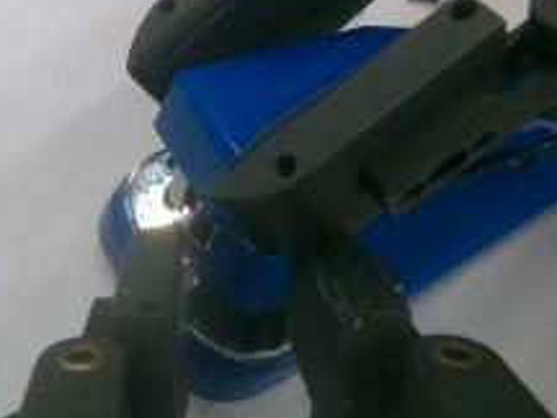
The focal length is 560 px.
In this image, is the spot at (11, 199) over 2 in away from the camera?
yes
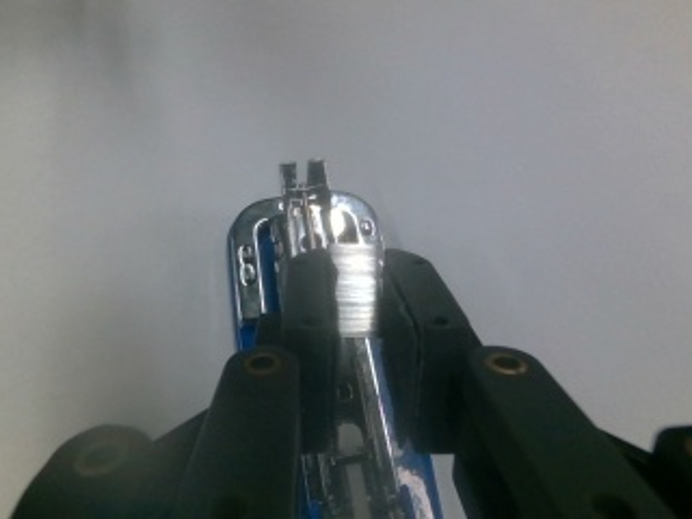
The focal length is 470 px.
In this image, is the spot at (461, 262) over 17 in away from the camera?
no
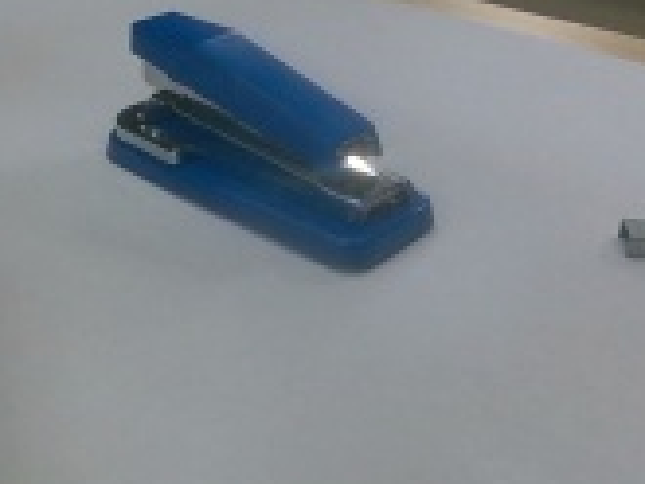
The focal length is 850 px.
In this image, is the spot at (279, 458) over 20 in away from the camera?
no
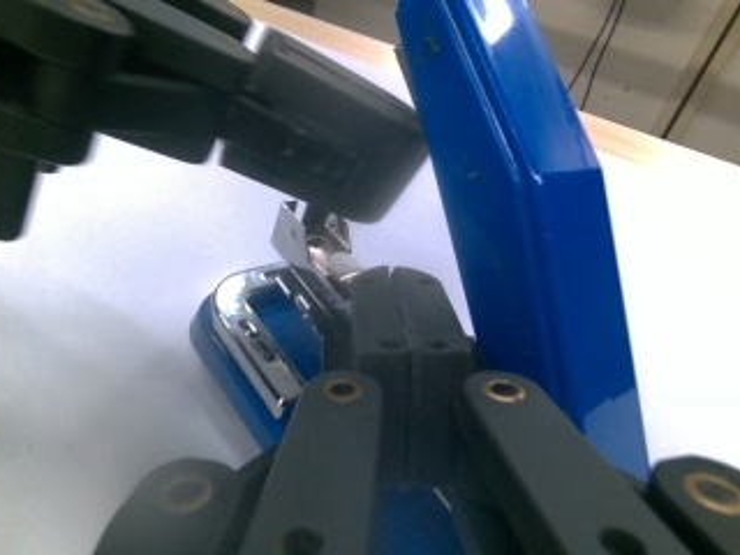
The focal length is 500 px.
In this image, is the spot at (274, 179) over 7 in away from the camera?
no
